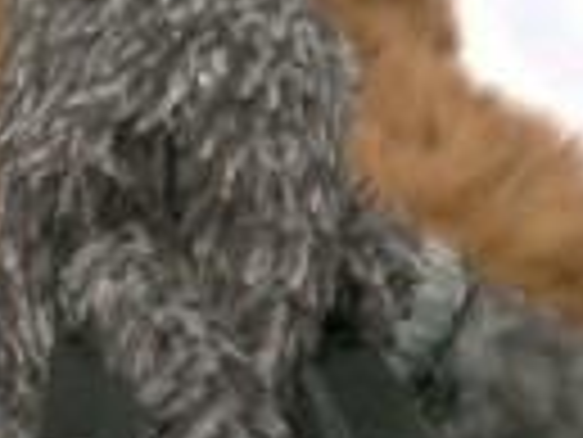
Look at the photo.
Range to the spot at 259,259?
=> 9.5 cm
I want to know how far the spot at 390,345 is from the camera.
=> 10.9 cm
Estimate, in the real 3D scene, the distance from the spot at 33,169 to the spot at 259,259.
=> 2.5 cm
Depth estimate for the spot at 29,390, please.
=> 9.8 cm
In the actual world, the spot at 390,345 is how far from the spot at 359,386?
=> 2.0 cm
Please tell me the depth of the spot at 214,51 as seen from the camera.
=> 10.4 cm
From the viewpoint of this shot, is the spot at 359,386 under 5 cm away?
=> no
